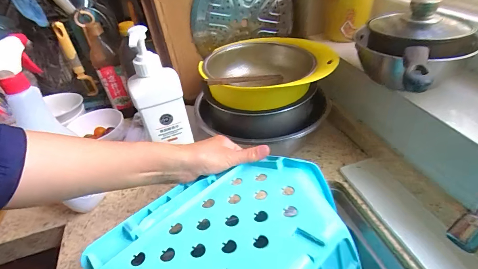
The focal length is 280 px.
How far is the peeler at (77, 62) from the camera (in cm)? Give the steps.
Opposite edges: (53, 22), (94, 95)
True span ≈ 21.3 cm
Apparent span = √((94 - 53)² + (95 - 22)²) = 84 px
Distance from the camera = focal length × true span / apparent span = 280 × 21.3 / 84 = 71.0 cm
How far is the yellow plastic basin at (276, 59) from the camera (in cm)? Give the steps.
Opposite edges: (199, 74), (339, 62)
True span ≈ 28.5 cm
Apparent span = √((339 - 199)² + (74 - 62)²) = 141 px
Distance from the camera = focal length × true span / apparent span = 280 × 28.5 / 141 = 56.6 cm
